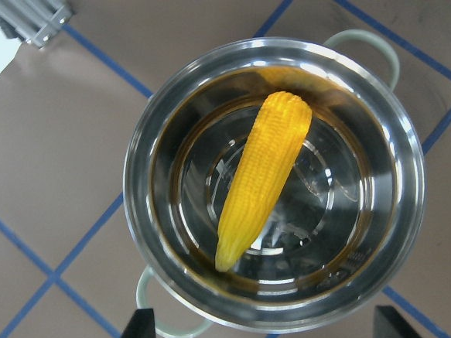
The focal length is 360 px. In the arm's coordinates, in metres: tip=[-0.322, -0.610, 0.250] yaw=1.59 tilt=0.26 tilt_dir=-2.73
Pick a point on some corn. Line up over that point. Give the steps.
Corn: pixel (263, 177)
Spot straight below the gripper: (266, 273)
Offset right in the picture ≈ -0.001 m
Offset up in the picture ≈ 0.087 m
Picture right, in the arm's axes = (cos(yaw), sin(yaw)) = (cos(1.59), sin(1.59)) = (-0.019, 1.000)
Picture up, in the arm's axes = (-sin(yaw), cos(yaw)) = (-1.000, -0.019)
Move = offset right × picture right + offset up × picture up = -0.001 × (-0.019, 1.000) + 0.087 × (-1.000, -0.019) = (-0.087, -0.003) m
Goal = tip + move = (-0.322, -0.610) + (-0.087, -0.003) = (-0.409, -0.613) m
Distance to move = √((-0.087)² + (-0.003)²) = 0.087 m
Lined up before moving (within 0.02 m)? 0.087 ≥ 0.02, so no
